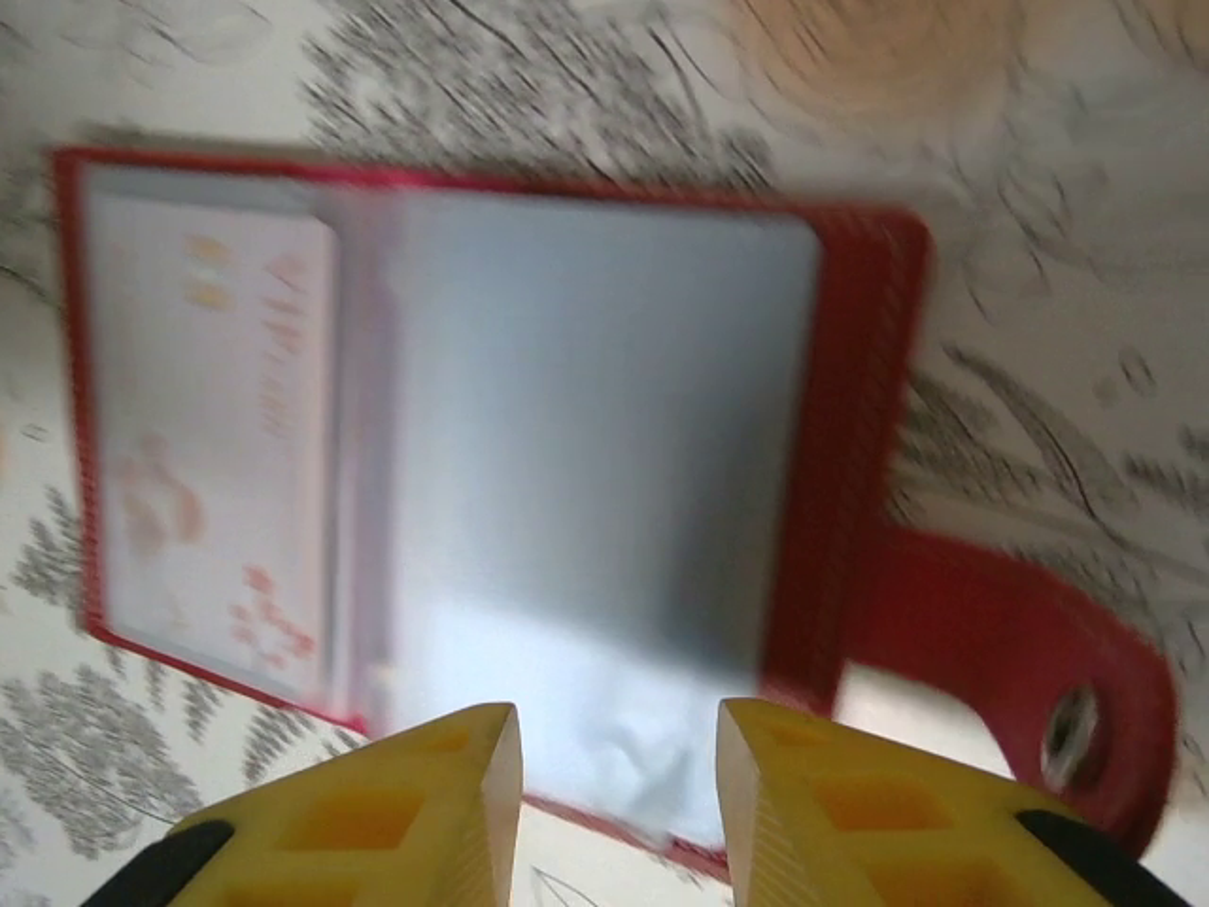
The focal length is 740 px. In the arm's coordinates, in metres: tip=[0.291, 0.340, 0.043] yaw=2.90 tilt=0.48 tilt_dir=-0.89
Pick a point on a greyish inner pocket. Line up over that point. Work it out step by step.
Greyish inner pocket: pixel (586, 416)
Where the gripper would land: (683, 650)
Offset right in the image ~ -0.014 m
Offset up in the image ~ 0.038 m
Image right, in the arm's axes = (cos(yaw), sin(yaw)) = (cos(2.90), sin(2.90)) = (-0.971, 0.239)
Image up, in the arm's axes = (-sin(yaw), cos(yaw)) = (-0.239, -0.971)
Move = offset right * image right + offset up * image up = -0.014 * (-0.971, 0.239) + 0.038 * (-0.239, -0.971) = (0.005, -0.040) m
Target = tip + move = (0.291, 0.340) + (0.005, -0.040) = (0.296, 0.300) m
Distance to move = sqrt(0.005**2 + (-0.040)**2) = 0.040 m
Lined up to begin with (within 0.02 m)? 0.040 >= 0.02, so no
